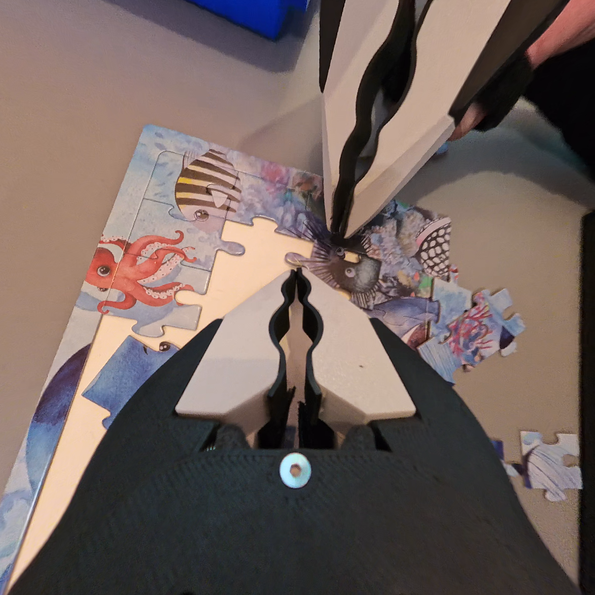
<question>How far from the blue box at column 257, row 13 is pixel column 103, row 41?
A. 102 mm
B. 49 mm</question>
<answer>A.</answer>
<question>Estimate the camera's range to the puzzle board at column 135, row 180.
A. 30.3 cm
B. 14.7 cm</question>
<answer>B.</answer>
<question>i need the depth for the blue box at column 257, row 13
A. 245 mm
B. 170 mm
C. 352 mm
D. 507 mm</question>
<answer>B.</answer>
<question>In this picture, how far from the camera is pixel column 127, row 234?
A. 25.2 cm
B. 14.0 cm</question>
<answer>B.</answer>
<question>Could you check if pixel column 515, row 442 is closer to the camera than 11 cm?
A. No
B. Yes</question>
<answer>A.</answer>
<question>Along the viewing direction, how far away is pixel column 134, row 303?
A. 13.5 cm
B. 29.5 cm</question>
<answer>A.</answer>
